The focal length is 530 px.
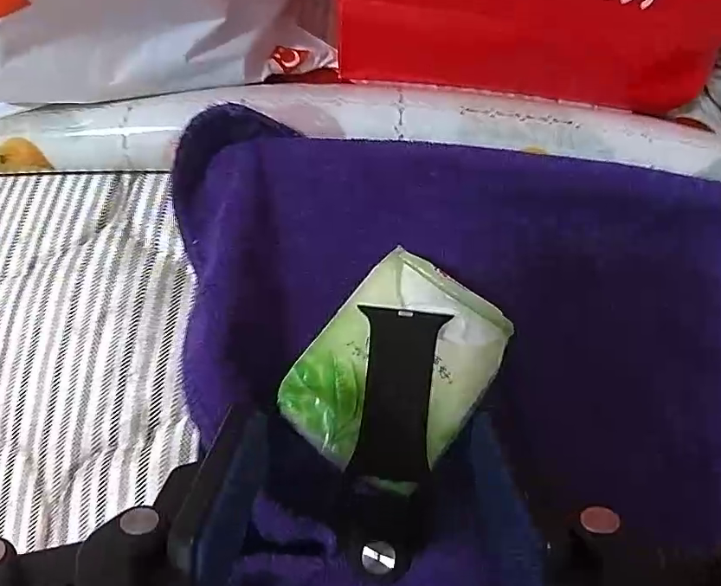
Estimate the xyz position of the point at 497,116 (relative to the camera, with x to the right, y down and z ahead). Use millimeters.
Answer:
(61, -79, 225)

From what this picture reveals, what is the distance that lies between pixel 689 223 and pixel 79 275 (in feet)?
0.96

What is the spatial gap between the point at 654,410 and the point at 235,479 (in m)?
0.18

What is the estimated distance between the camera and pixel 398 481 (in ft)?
0.53

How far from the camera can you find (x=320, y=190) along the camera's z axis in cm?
21.1

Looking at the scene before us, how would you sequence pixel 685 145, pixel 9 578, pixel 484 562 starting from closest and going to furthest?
pixel 9 578 → pixel 484 562 → pixel 685 145

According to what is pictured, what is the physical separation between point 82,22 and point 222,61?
2.88 inches

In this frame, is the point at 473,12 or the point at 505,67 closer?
the point at 473,12

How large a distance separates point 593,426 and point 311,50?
241mm

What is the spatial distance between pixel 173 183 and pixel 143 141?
0.153 ft

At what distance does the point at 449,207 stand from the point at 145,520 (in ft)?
0.57

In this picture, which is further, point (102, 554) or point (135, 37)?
point (135, 37)

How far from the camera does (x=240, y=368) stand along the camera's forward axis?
17.1 centimetres

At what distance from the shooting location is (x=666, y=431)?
0.637 feet

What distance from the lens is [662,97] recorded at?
0.27 meters

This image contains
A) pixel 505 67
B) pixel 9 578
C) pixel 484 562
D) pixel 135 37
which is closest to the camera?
pixel 9 578

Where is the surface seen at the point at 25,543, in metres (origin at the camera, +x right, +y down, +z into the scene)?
(-0.133, 0.100, 0.164)

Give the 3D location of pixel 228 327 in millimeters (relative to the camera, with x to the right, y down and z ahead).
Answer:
(-44, 12, 175)

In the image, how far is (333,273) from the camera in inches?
8.42

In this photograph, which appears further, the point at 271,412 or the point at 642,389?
the point at 642,389

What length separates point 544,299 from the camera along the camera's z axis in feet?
0.71

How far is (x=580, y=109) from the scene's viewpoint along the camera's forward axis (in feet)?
0.78

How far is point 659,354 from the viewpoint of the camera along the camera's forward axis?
0.21 meters
